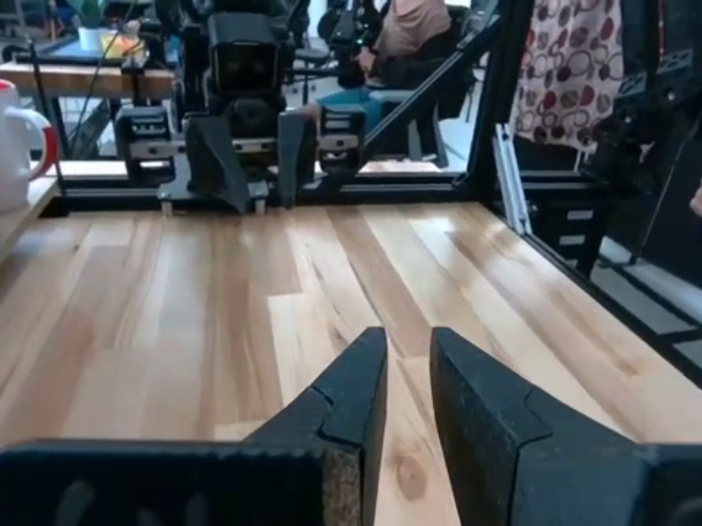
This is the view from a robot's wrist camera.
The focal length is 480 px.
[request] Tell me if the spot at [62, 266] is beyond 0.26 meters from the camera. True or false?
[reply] True.
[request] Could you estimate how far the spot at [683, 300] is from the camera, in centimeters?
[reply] Close to 212.6 centimeters.
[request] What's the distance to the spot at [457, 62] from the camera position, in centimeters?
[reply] That's 57.6 centimeters.
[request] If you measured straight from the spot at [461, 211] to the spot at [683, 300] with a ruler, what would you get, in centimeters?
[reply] It comes to 205.8 centimeters.
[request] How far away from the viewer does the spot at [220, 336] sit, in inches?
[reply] 14.8 inches or so.
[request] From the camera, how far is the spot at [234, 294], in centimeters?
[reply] I'd estimate 42.8 centimeters.
